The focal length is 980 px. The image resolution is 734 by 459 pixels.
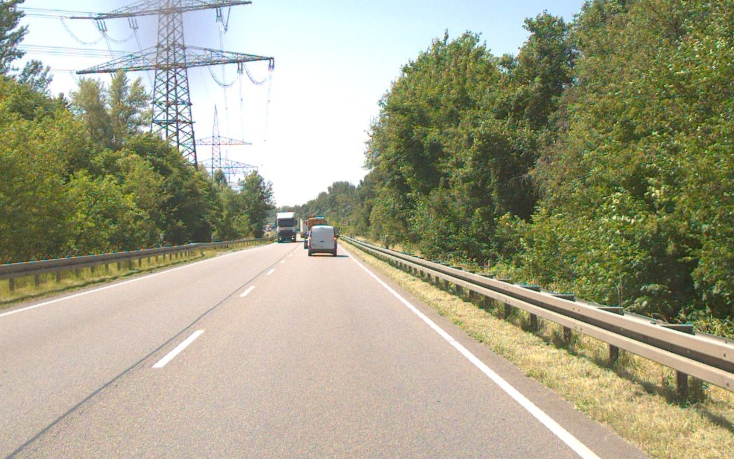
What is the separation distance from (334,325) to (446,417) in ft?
25.9

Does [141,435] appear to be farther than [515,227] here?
No

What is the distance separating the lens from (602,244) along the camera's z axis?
59.4 ft

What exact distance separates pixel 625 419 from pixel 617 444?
2.41ft

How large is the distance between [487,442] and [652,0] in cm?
2200

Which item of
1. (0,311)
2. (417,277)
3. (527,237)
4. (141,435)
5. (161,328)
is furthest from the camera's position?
(527,237)

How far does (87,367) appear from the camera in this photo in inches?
425

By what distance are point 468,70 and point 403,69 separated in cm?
1518

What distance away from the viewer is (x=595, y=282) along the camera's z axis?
724 inches

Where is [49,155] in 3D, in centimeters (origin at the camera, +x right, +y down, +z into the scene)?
(-1221, -273, 3722)

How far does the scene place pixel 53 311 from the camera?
18004 millimetres

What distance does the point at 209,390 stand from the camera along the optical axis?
923 centimetres

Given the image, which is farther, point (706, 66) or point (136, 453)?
point (706, 66)

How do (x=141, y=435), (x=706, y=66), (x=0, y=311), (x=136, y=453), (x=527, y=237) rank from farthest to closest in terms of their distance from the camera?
(x=527, y=237)
(x=0, y=311)
(x=706, y=66)
(x=141, y=435)
(x=136, y=453)

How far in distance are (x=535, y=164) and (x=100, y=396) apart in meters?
27.6

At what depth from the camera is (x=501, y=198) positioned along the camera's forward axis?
36729 mm

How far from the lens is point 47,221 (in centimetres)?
3672

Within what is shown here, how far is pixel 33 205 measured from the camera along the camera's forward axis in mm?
35492

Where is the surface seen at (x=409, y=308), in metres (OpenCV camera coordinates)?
(0.84, 1.49, 19.24)

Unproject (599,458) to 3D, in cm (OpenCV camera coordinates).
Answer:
(159, 149, 671)

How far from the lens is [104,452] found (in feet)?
21.8

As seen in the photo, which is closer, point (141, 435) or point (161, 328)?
point (141, 435)

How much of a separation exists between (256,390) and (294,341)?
4.02 m
